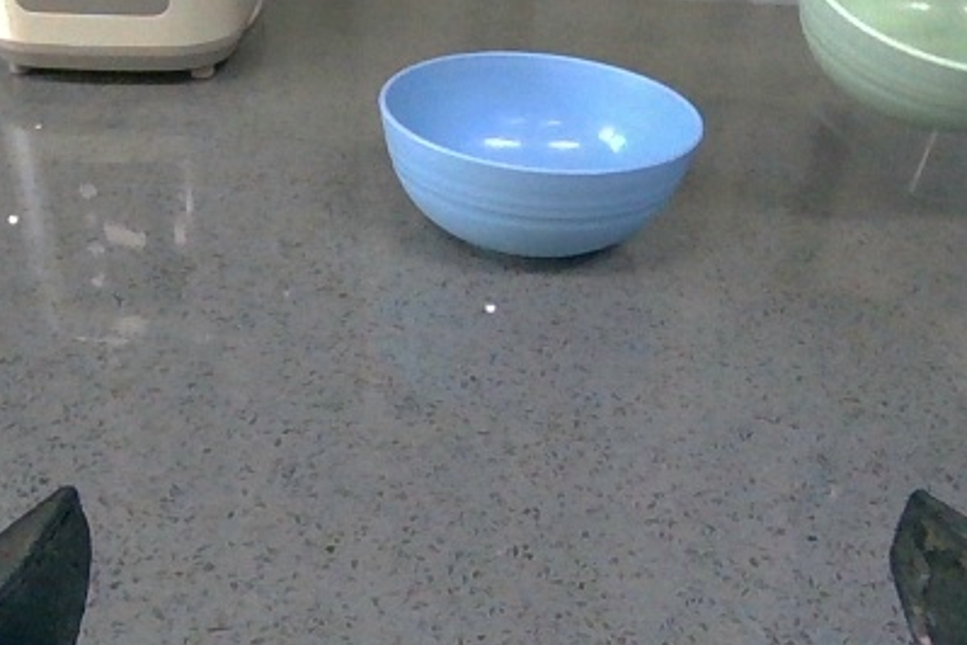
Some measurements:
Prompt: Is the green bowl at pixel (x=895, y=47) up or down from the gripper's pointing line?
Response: down

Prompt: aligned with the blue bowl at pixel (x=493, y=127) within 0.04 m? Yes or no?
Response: no

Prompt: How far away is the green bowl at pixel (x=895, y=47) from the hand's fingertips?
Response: 0.403 m

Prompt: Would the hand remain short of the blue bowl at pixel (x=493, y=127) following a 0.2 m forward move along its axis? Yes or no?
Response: yes

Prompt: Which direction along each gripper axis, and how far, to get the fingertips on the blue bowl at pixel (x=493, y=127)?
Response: right 0.040 m, down 0.082 m, forward 0.371 m

